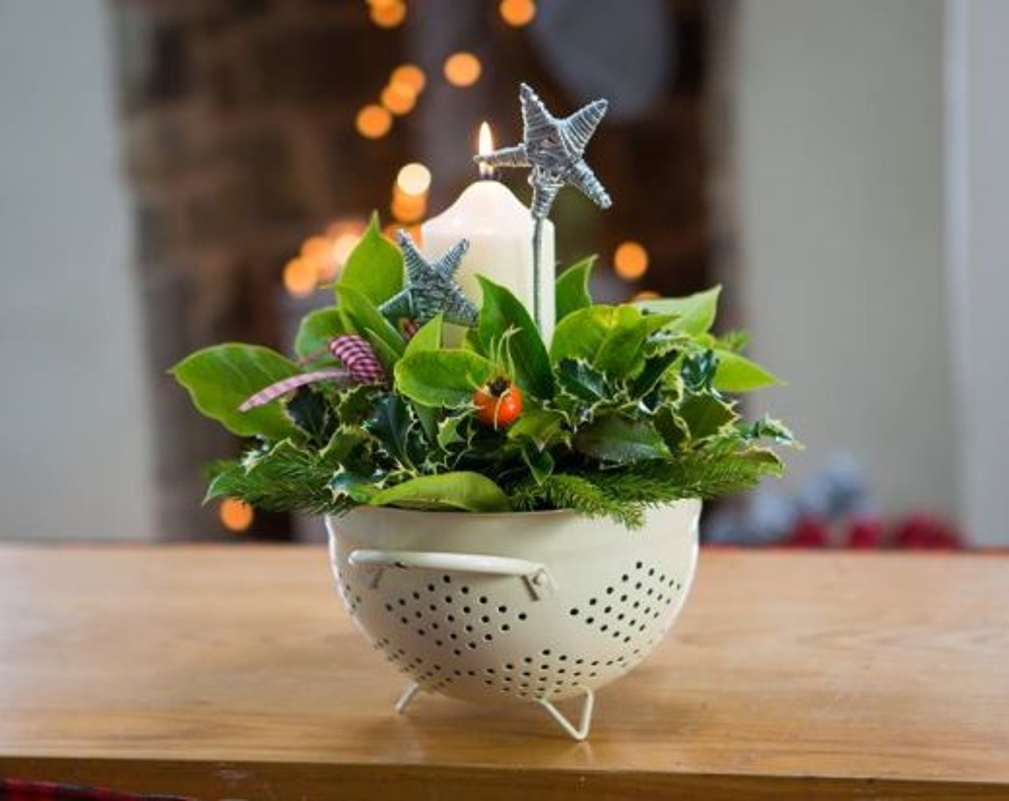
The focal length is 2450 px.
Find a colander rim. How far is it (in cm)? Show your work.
Position in the image: (478, 514)
Endpoints: (326, 514), (699, 503)
Size in pixels = sqrt((699 - 326)^2 + (514 - 503)^2) = 373 px
Real size: about 21.9 cm
Distance from the camera = focal length * real size / size in pixels = 2450 * 21.9 / 373 = 143.8 cm
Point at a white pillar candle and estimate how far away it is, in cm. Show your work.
Position in the image: (495, 247)
Endpoints: (455, 202), (555, 315)
Size in pixels = sqrt((555 - 455)^2 + (315 - 202)^2) = 151 px
Real size: about 9.3 cm
Distance from the camera = focal length * real size / size in pixels = 2450 * 9.3 / 151 = 150.9 cm
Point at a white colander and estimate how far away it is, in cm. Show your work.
Position in the image: (513, 598)
Endpoints: (342, 594), (683, 598)
Size in pixels = sqrt((683 - 342)^2 + (598 - 594)^2) = 341 px
Real size: about 20.3 cm
Distance from the camera = focal length * real size / size in pixels = 2450 * 20.3 / 341 = 145.9 cm
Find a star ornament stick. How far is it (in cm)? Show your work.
Position in the image: (553, 152)
Endpoints: (524, 84), (604, 208)
Size in pixels = sqrt((604 - 524)^2 + (208 - 84)^2) = 148 px
Real size: about 9.0 cm
Distance from the camera = focal length * real size / size in pixels = 2450 * 9.0 / 148 = 149.0 cm
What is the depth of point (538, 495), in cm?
143.7
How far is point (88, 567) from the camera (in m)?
1.93
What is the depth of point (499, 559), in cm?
142.7
